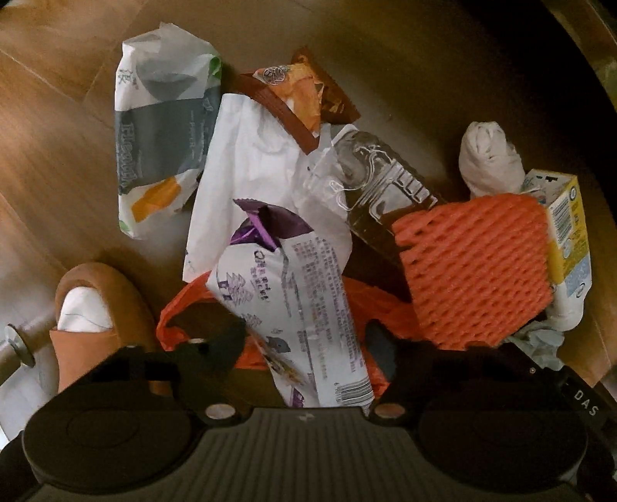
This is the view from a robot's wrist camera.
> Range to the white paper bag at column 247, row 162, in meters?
The white paper bag at column 247, row 162 sits about 0.159 m away.
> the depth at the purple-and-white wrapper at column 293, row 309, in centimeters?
12.1 cm.
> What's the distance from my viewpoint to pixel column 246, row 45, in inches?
Estimated at 5.6 in.
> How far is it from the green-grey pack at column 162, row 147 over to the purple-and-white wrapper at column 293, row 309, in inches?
Close to 4.1 in.
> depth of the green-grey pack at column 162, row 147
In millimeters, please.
Estimated at 129 mm.
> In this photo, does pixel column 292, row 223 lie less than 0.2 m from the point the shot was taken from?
Yep
